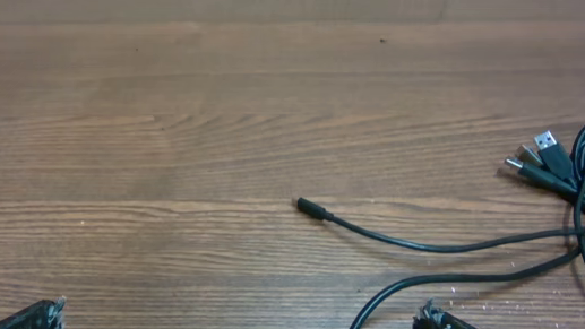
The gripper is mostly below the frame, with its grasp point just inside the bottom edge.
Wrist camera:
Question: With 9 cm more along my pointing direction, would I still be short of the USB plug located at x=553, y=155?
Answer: yep

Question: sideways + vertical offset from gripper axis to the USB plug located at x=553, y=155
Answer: It's 25.7 cm right and 3.2 cm down in the gripper's frame.

